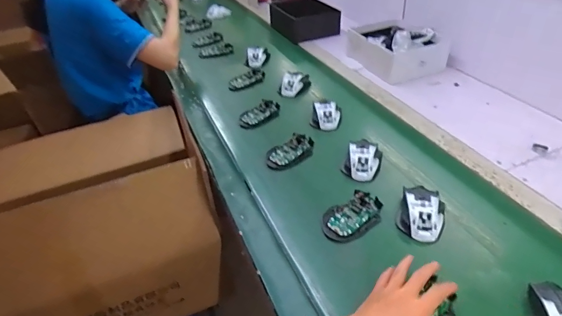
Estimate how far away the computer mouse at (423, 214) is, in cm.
62.0
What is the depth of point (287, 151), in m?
0.782
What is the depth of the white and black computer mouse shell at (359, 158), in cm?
73.5
